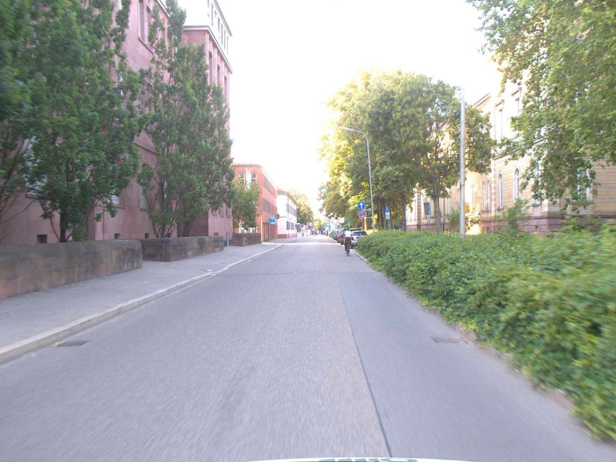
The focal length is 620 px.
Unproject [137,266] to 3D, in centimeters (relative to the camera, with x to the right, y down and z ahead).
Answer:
(-621, 125, 2293)

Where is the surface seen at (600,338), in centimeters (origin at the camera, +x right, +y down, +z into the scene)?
(255, 89, 533)

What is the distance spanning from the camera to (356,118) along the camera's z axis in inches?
2439

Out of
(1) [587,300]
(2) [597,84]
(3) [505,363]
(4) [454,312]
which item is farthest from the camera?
(2) [597,84]

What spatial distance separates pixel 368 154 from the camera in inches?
2186

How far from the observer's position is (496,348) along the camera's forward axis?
786 cm

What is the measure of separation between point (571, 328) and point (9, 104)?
10.3 metres

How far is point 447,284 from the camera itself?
11.4 m

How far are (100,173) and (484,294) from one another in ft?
46.1

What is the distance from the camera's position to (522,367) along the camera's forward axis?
6.86 meters

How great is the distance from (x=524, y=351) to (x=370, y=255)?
26.0 metres

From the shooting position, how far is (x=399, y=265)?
1706 centimetres

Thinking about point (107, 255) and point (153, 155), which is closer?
point (107, 255)

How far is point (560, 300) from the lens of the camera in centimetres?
628

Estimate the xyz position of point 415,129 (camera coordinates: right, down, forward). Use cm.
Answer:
(494, -444, 2827)

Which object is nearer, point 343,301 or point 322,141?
point 343,301

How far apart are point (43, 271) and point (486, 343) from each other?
11.5m

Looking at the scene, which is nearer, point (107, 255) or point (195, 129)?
point (107, 255)

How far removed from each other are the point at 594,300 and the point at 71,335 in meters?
7.94

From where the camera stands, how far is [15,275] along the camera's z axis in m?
14.1

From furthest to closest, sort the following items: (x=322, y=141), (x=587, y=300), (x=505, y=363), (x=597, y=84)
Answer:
(x=322, y=141)
(x=597, y=84)
(x=505, y=363)
(x=587, y=300)

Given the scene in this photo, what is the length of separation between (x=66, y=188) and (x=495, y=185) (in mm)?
52212

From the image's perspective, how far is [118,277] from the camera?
64.6 ft
